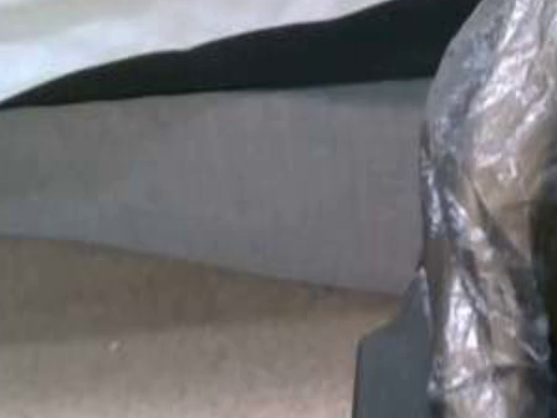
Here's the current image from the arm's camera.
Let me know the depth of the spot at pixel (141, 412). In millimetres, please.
Approximately 576 millimetres.

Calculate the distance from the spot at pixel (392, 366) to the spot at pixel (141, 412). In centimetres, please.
~49.7 centimetres

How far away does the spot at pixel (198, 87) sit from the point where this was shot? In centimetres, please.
About 49.0 centimetres.

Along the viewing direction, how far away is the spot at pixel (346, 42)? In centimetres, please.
It's 45.3 centimetres away.

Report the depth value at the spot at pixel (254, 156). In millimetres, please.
About 534 millimetres.

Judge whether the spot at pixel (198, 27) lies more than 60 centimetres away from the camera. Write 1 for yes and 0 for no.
0

